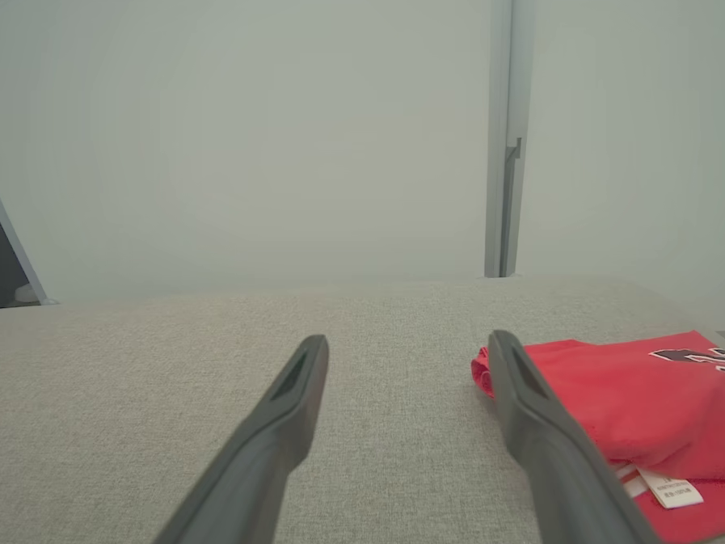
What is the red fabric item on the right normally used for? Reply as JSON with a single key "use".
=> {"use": "wearing as clothing"}
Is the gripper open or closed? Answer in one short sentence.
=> The gripper is open.
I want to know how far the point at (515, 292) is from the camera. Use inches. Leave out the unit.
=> 18.1
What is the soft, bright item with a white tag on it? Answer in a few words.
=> A red piece of clothing
